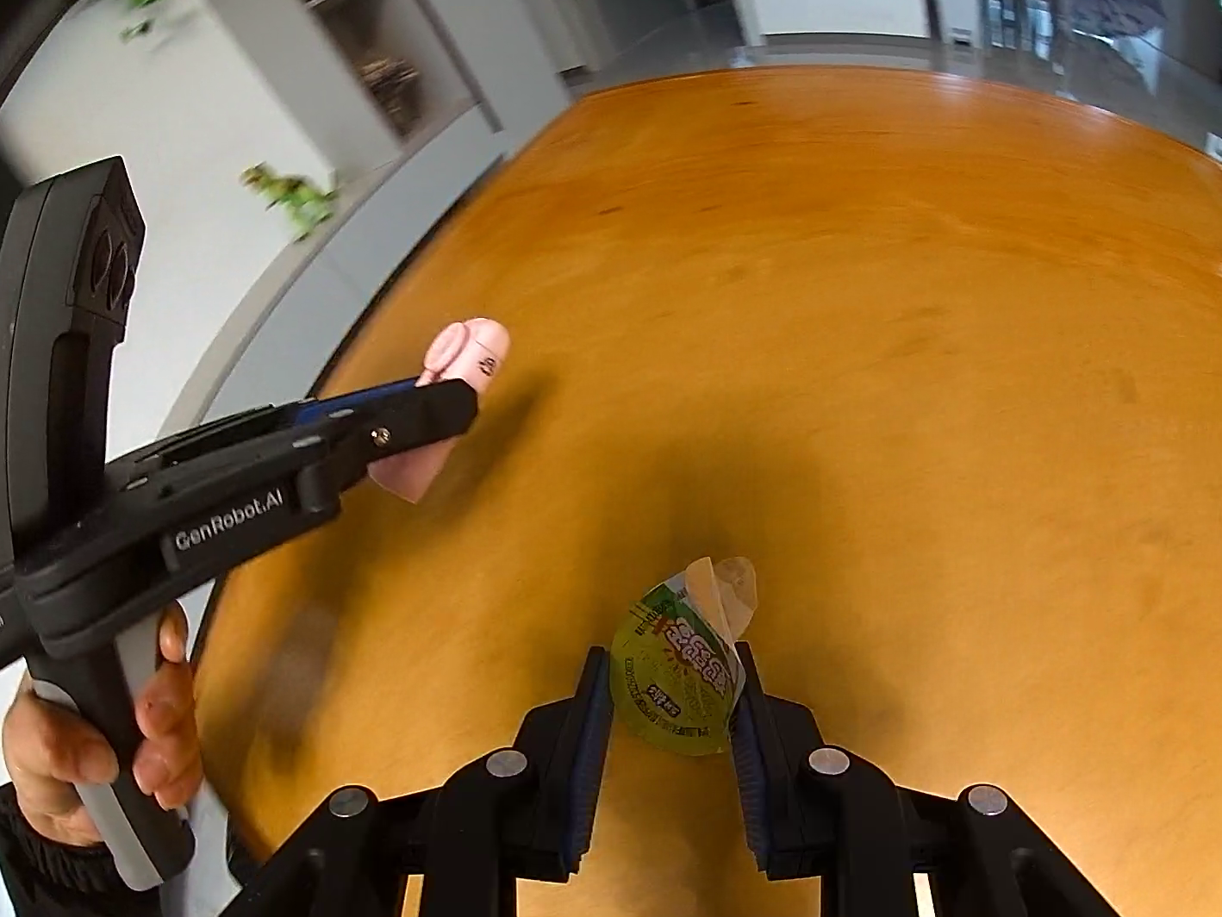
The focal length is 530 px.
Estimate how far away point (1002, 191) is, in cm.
21.8
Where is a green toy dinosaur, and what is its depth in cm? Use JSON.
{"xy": [307, 205], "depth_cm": 80.5}
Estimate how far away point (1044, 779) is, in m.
0.113
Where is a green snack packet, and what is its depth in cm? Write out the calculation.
Pixel: (676, 664)
Opposite edges: (666, 748), (690, 567)
Span in the image = √((690 - 666)² + (748 - 567)²) = 183 px
Actual span ≈ 3.8 cm
Depth = focal length · actual span / span in the image = 530 · 3.8 / 183 = 11.0 cm
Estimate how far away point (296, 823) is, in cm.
17.3
